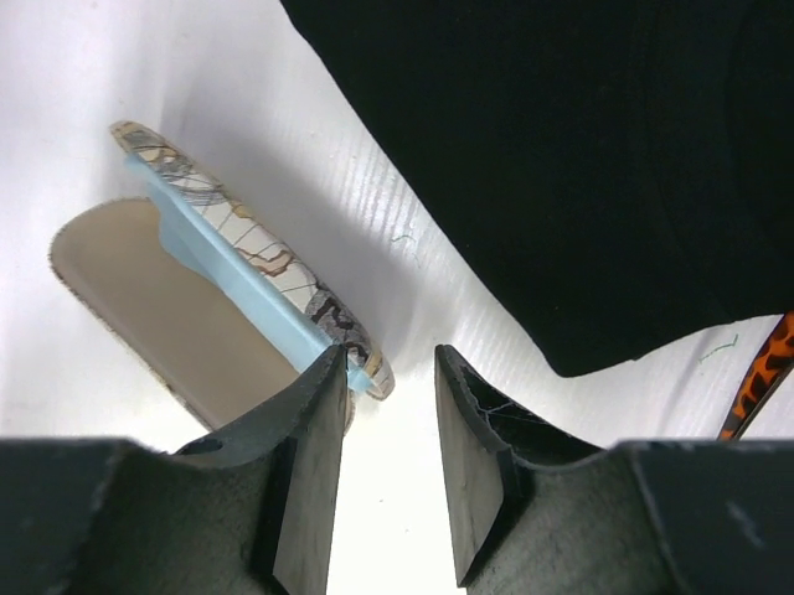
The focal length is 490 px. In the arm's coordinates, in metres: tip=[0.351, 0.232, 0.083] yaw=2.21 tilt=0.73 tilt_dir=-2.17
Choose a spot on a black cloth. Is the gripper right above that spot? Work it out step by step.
Black cloth: pixel (593, 148)
Spot straight below the gripper: (437, 304)
Error right in the picture ≈ 0.059 m
Error up in the picture ≈ 0.064 m
Picture right, in the arm's axes = (cos(yaw), sin(yaw)) = (cos(2.21), sin(2.21)) = (-0.597, 0.803)
Picture up, in the arm's axes = (-sin(yaw), cos(yaw)) = (-0.803, -0.597)
Move = error right × picture right + error up × picture up = 0.059 × (-0.597, 0.803) + 0.064 × (-0.803, -0.597) = (-0.087, 0.009) m
Target = tip + move = (0.351, 0.232) + (-0.087, 0.009) = (0.264, 0.241) m
Length of the move = √((-0.087)² + 0.009²) = 0.087 m
Lined up (within 0.02 m)? 0.087 ≥ 0.02, so no
